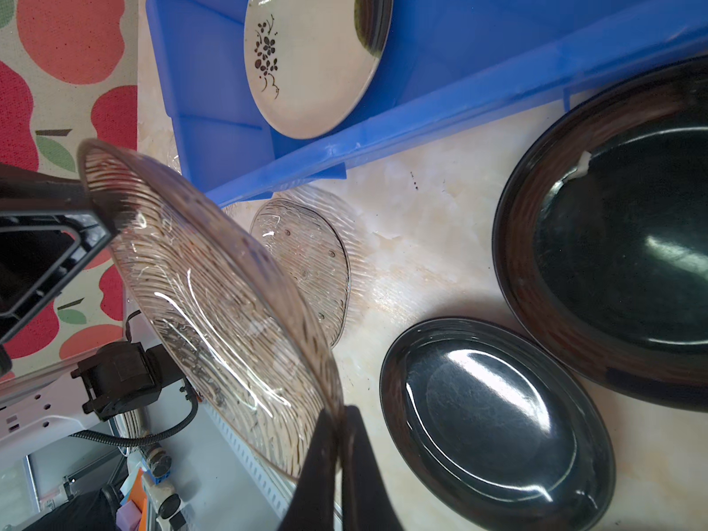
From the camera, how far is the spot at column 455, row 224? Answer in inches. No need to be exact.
Approximately 9 in.

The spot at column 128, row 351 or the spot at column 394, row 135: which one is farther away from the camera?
The spot at column 128, row 351.

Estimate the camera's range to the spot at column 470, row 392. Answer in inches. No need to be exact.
Approximately 9 in.

